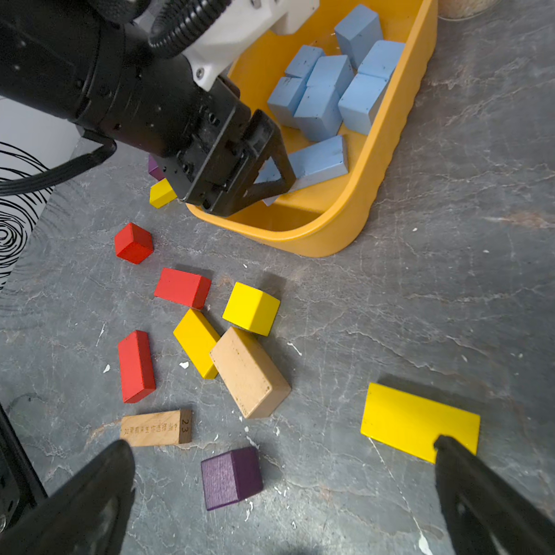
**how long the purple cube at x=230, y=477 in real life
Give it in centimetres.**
About 4 cm

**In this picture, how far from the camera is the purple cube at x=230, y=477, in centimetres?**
About 21 cm

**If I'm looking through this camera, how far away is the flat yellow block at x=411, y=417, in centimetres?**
About 18 cm

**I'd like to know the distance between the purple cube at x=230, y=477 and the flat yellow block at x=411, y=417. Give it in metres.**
About 0.12 m

